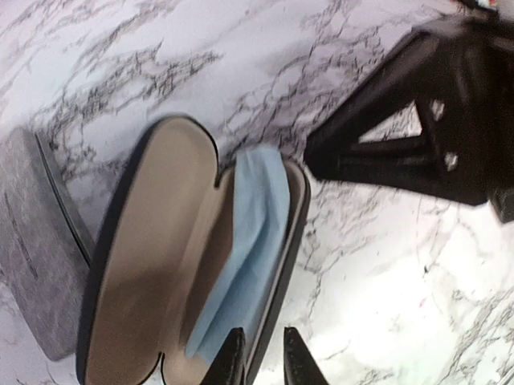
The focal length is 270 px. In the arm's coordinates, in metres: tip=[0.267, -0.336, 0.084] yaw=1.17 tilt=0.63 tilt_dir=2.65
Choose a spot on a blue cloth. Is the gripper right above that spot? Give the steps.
Blue cloth: at (238, 296)
Where the gripper would land: (261, 322)
Gap right in the picture ≈ -0.010 m
Gap up in the picture ≈ 0.012 m
Picture right, in the arm's axes = (cos(yaw), sin(yaw)) = (cos(1.17), sin(1.17)) = (0.390, 0.921)
Picture up, in the arm's axes = (-sin(yaw), cos(yaw)) = (-0.921, 0.390)
Move = gap right · picture right + gap up · picture up = -0.010 · (0.390, 0.921) + 0.012 · (-0.921, 0.390) = (-0.015, -0.005) m
Goal = tip + move = (0.267, -0.336) + (-0.015, -0.005) = (0.252, -0.341) m
Length of the move = √((-0.015)² + (-0.005)²) = 0.016 m
Lined up (within 0.02 m)? 0.016 < 0.02, so yes
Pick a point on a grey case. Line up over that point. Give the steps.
Grey case: at (45, 241)
Where the gripper would land: (261, 322)
Gap right in the picture ≈ -0.126 m
Gap up in the picture ≈ 0.036 m
Picture right, in the arm's axes = (cos(yaw), sin(yaw)) = (cos(1.17), sin(1.17)) = (0.390, 0.921)
Picture up, in the arm's axes = (-sin(yaw), cos(yaw)) = (-0.921, 0.390)
Move = gap right · picture right + gap up · picture up = -0.126 · (0.390, 0.921) + 0.036 · (-0.921, 0.390) = (-0.082, -0.102) m
Goal = tip + move = (0.267, -0.336) + (-0.082, -0.102) = (0.185, -0.438) m
Length of the move = √((-0.082)² + (-0.102)²) = 0.131 m
Already lined up (within 0.02 m)? 0.131 ≥ 0.02, so no
